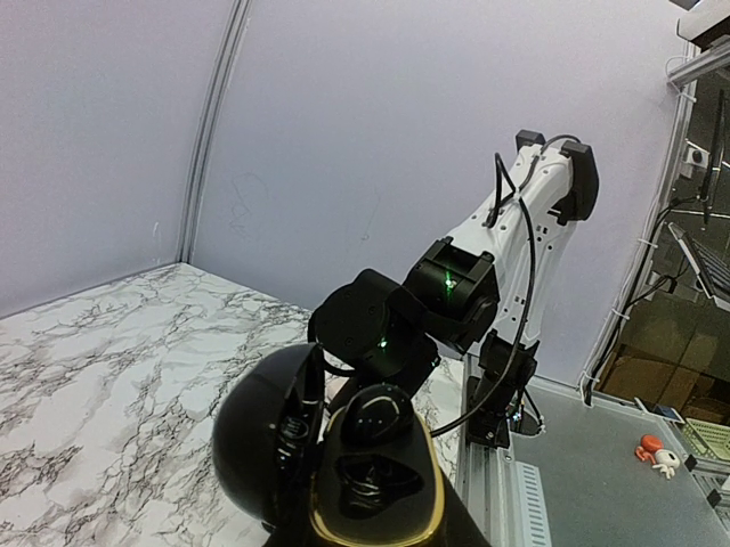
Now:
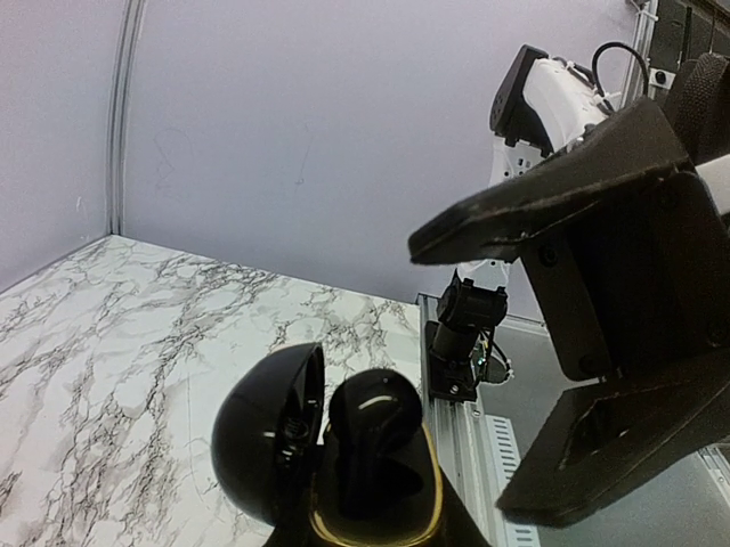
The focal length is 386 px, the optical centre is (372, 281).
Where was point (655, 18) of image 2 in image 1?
[693, 100]
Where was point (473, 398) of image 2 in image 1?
[506, 445]
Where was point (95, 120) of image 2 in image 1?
[180, 155]
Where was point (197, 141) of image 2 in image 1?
[274, 189]
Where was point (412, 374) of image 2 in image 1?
[451, 418]
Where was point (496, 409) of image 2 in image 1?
[527, 458]
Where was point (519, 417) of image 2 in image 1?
[547, 467]
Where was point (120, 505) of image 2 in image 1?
[175, 490]
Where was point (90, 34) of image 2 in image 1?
[185, 76]
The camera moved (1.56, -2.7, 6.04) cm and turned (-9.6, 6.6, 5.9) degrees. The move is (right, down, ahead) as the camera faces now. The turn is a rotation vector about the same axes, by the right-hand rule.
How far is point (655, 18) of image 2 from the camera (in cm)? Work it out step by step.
Same point in image 1: (693, 100)
Lens distortion: too large to triangulate
Depth by eye ≈ 48.2 cm
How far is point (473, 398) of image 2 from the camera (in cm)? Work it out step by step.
Same point in image 1: (506, 445)
Lens distortion: too large to triangulate
Depth by eye ≈ 50.0 cm
